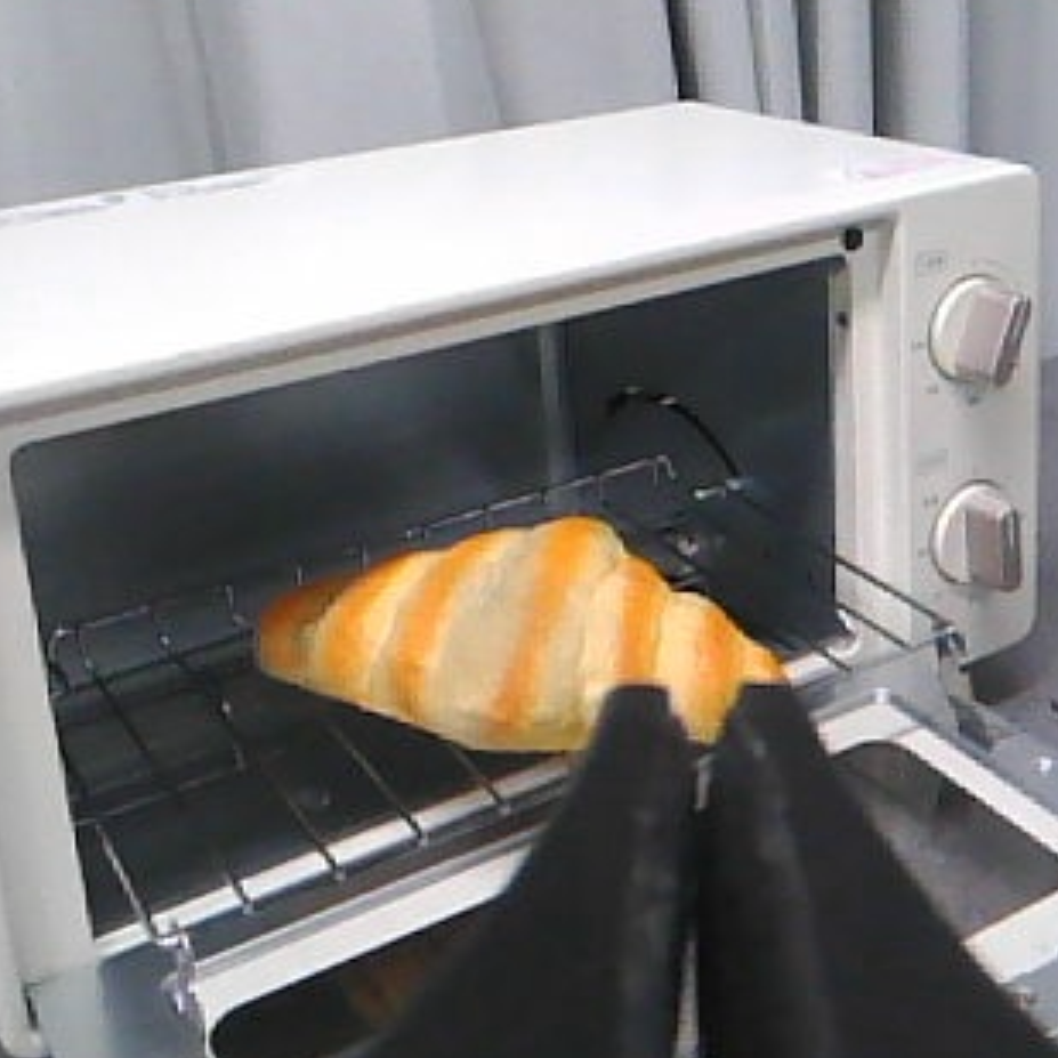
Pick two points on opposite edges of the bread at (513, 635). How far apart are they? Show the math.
True size ~ 14.1 cm
Edges: (258, 649), (733, 624)
Apparent size = sqrt((733 - 258)**2 + (649 - 624)**2) = 476 px
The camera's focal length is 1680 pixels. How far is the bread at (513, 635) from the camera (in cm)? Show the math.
Depth = focal length * true size / apparent size = 1680 * 14.1 / 476 = 49.8 cm
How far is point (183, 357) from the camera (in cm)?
40.2
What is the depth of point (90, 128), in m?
0.691
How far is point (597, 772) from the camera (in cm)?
9.7
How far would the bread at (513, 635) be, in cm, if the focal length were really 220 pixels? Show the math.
Depth = focal length * true size / apparent size = 220 * 14.1 / 476 = 6.5 cm
